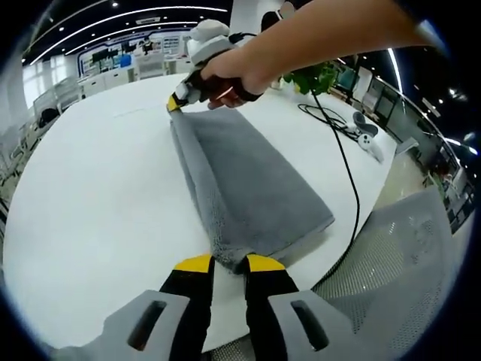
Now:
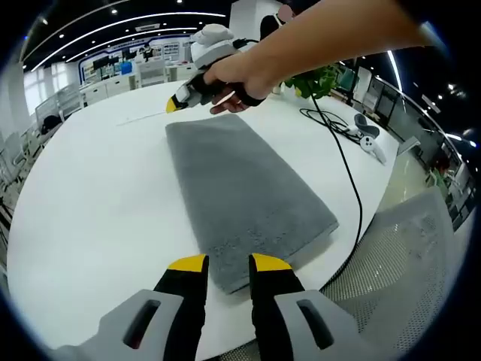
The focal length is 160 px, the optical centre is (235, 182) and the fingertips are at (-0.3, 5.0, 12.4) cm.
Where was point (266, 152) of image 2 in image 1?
[264, 147]
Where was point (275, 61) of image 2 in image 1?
[272, 56]
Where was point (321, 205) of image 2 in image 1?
[317, 200]
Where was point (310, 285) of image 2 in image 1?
[305, 284]
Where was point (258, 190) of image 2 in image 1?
[254, 183]
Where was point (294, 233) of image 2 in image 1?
[289, 226]
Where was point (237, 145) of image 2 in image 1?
[235, 138]
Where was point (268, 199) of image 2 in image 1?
[263, 191]
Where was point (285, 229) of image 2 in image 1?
[281, 222]
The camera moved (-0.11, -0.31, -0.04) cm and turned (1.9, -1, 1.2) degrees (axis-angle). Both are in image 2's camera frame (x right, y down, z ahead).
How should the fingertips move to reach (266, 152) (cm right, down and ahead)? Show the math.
Same point in image 1: (264, 147)
Lens distortion: small
With the camera's turn undone = (264, 147) rotated by (-1.9, 1, -1.2) degrees = (266, 152)
Shift in x = 266 - 266 = 0 px, too small to triangulate
Estimated depth ≈ 29.8 cm
Right of the camera ≈ 5.8 cm
Down from the camera ≈ -5.8 cm
From the fingertips = (right, down, depth) - fingertips = (5.8, -5.8, 29.8) - (-0.3, 5.0, 12.4) = (6.1, -10.8, 17.4) cm
Between the fingers? no
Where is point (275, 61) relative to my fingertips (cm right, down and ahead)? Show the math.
Same point in image 1: (272, 56)
Lens distortion: too large to triangulate
Estimated depth ≈ 13.3 cm
Right of the camera ≈ 4.3 cm
Down from the camera ≈ -13.3 cm
From the fingertips = (right, down, depth) - fingertips = (4.3, -13.3, 13.3) - (-0.3, 5.0, 12.4) = (4.6, -18.3, 0.9) cm
Between the fingers? no
